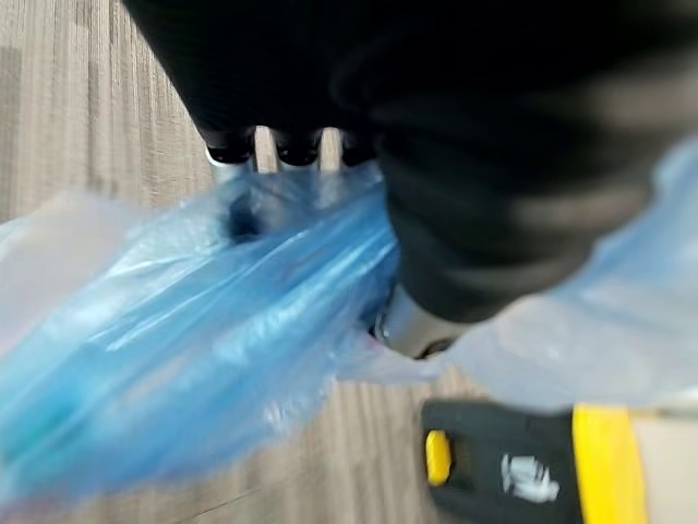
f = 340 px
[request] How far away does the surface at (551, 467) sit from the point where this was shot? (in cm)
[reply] ~73.0 cm
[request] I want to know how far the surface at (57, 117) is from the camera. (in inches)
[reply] ~20.5 in
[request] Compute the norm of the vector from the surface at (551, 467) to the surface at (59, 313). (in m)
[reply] ~0.889 m
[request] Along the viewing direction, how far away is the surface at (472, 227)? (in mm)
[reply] ~56 mm
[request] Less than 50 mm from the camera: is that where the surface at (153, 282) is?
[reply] no
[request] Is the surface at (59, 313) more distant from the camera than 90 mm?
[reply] yes
